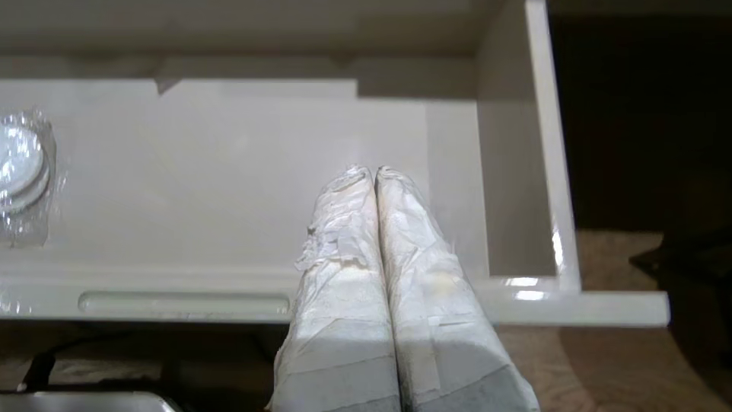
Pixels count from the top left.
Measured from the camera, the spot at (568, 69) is 104.0 centimetres away.
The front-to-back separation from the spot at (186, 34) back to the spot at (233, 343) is 31.1 centimetres.
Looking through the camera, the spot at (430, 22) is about 50.4 centimetres away.
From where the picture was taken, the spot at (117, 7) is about 46.3 centimetres away.
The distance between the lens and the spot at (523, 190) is 41.7 centimetres.
